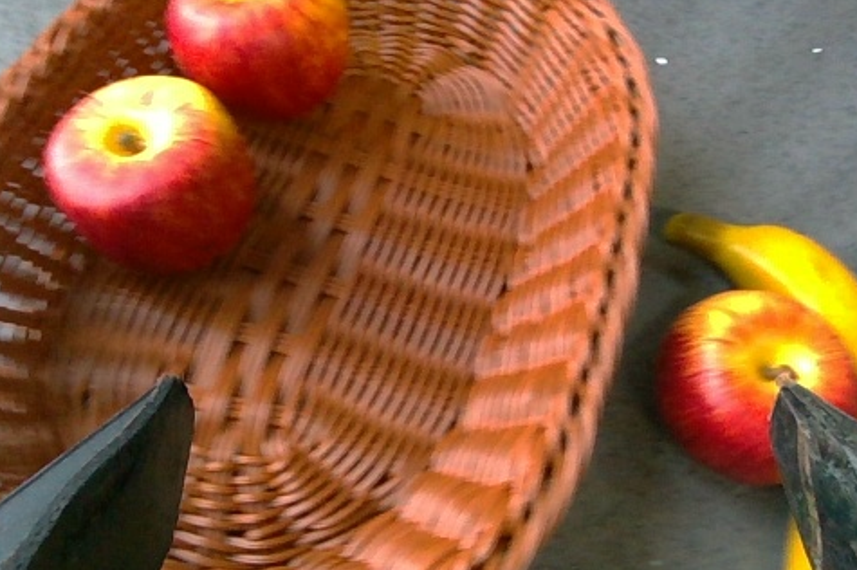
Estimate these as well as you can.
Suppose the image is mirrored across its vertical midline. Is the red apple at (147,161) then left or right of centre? Right.
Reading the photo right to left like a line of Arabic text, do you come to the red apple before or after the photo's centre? After.
